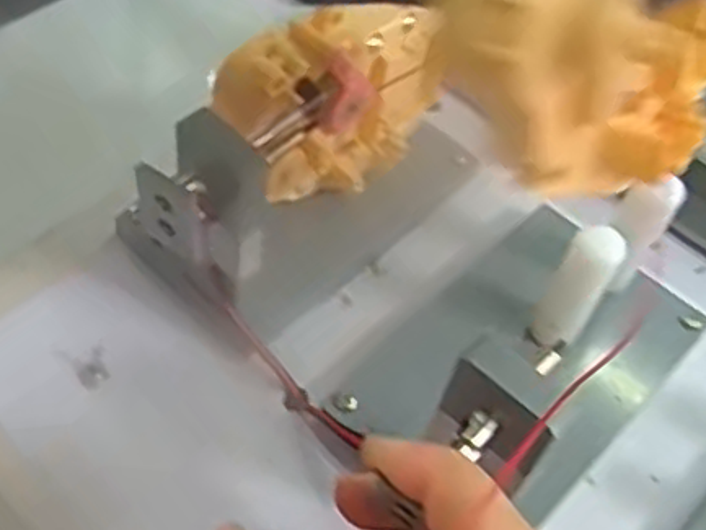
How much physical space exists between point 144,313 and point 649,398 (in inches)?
6.64

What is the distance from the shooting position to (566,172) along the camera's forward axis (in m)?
0.19

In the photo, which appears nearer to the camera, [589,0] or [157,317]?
[589,0]

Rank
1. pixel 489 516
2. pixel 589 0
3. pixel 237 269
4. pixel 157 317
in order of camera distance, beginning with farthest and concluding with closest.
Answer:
pixel 157 317 > pixel 237 269 > pixel 489 516 > pixel 589 0

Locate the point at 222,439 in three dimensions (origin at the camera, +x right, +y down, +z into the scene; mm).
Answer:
(-41, 54, 292)

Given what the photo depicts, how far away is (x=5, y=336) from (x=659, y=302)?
0.22 m

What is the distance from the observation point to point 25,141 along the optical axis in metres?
0.50

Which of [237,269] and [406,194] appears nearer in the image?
[237,269]

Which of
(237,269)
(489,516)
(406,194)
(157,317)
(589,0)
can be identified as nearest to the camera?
(589,0)

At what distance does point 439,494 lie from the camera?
0.627 ft

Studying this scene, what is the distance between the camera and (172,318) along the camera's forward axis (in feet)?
1.02

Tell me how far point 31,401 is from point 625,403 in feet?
0.63

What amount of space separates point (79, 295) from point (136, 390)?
4.0 cm

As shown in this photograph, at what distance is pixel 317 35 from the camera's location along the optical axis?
11.11 inches

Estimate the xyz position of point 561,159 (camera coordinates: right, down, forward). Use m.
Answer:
(0.040, -0.021, 0.183)

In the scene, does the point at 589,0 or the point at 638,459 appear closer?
the point at 589,0

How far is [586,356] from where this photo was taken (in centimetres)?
31.7

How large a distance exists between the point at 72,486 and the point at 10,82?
28.2 centimetres

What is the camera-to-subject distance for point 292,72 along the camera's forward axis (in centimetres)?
27.2

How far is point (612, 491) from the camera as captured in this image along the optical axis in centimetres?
29.7

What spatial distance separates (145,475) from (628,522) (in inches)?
5.74

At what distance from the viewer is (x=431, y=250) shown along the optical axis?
34.1 cm

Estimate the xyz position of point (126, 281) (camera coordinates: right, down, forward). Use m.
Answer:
(-0.078, 0.006, 0.316)
